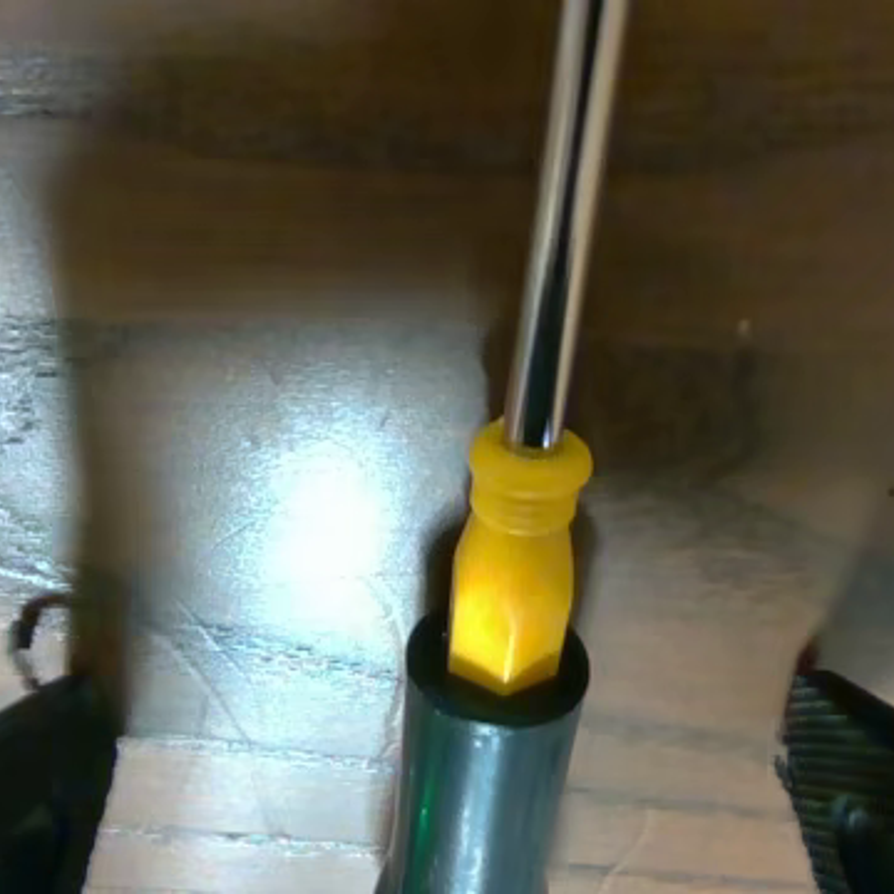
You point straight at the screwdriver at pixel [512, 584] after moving 6 mm right and 31 mm up.
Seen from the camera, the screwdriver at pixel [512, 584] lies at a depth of 70 mm.
